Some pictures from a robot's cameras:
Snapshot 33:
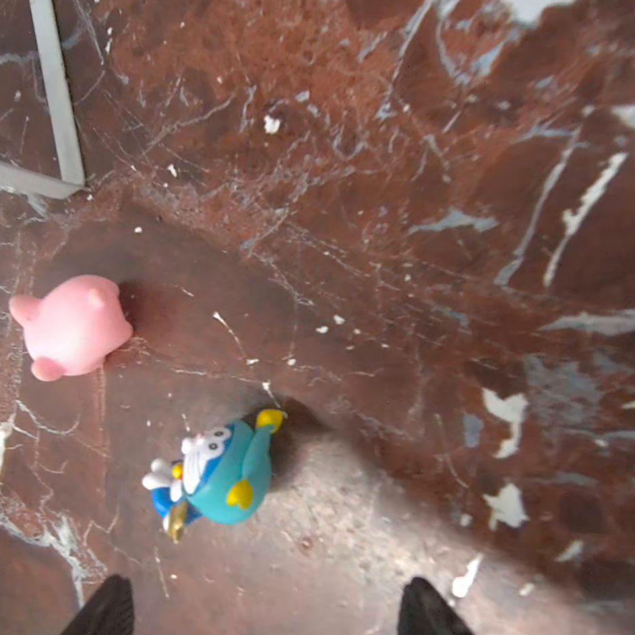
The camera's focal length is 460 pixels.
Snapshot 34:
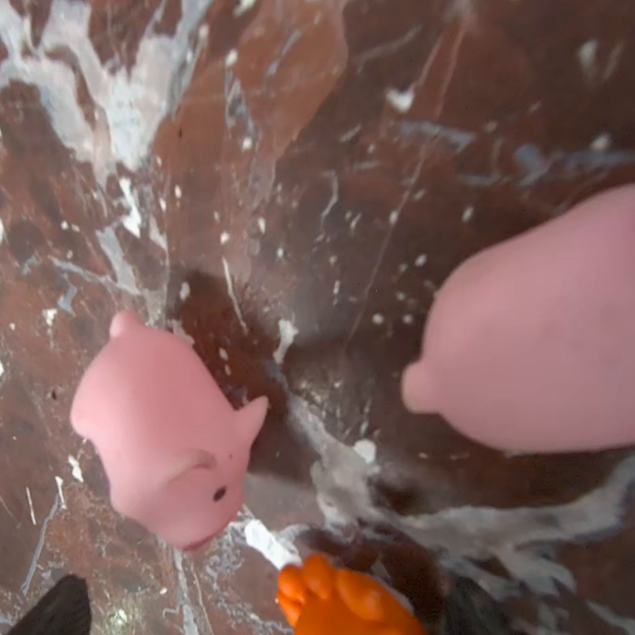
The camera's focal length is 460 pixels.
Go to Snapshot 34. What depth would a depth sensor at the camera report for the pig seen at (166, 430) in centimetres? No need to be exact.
9 centimetres.
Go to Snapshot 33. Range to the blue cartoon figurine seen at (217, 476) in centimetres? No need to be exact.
13 centimetres.
